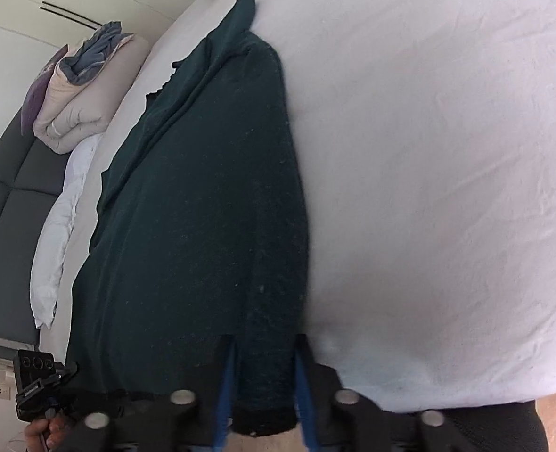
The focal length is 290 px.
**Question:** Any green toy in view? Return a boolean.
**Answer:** false

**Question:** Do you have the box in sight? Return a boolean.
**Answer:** false

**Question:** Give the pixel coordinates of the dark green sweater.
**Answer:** x=203, y=205

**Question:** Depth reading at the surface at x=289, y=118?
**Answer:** Looks like 0.185 m.

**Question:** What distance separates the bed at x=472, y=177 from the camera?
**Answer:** The camera is 0.095 m from the bed at x=472, y=177.

